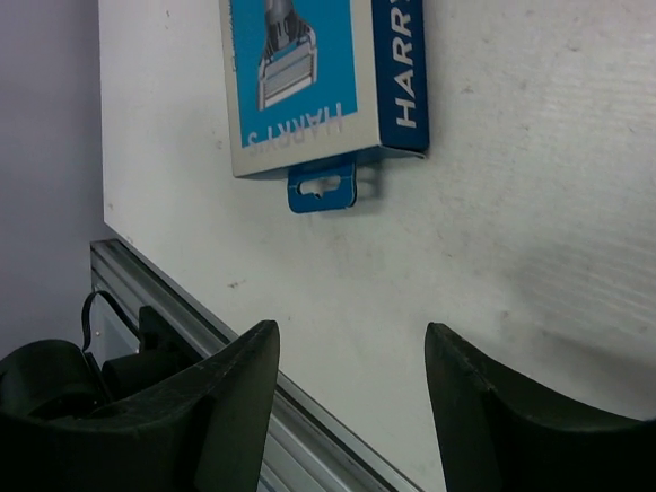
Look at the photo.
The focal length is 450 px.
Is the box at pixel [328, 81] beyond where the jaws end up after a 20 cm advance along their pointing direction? No
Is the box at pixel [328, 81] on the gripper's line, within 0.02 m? No
